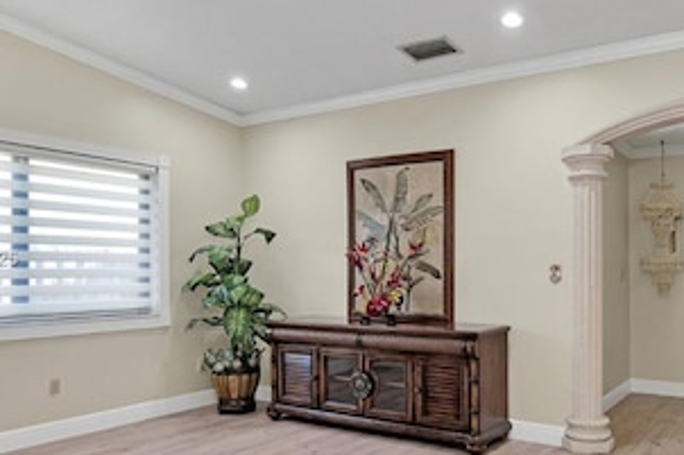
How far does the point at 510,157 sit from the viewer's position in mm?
4427

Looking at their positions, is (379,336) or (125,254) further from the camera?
(125,254)

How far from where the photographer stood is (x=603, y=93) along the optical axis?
13.1ft

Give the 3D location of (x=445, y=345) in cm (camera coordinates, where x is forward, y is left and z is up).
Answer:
(413, -75, -84)

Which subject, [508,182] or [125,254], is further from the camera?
[125,254]

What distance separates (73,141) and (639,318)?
5.43 metres

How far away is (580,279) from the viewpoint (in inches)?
156

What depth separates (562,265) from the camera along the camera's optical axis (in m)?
4.11

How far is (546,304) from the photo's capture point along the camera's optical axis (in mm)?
4182

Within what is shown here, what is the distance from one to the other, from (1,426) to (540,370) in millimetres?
3813

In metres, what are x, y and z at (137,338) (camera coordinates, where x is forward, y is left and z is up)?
(5.40, 1.65, -0.95)

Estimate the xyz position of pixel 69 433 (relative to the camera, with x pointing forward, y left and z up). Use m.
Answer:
(4.90, 1.98, -1.57)

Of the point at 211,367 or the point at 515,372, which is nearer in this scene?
the point at 515,372

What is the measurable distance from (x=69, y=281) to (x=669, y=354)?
5.49m

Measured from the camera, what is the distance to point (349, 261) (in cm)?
528

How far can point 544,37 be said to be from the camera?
13.0 feet

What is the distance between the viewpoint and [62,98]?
16.7 feet

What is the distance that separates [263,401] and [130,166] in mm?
2395

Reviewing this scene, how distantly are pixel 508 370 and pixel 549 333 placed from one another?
1.43ft

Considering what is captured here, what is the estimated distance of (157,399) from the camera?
5455 millimetres

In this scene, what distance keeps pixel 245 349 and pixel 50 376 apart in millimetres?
1430
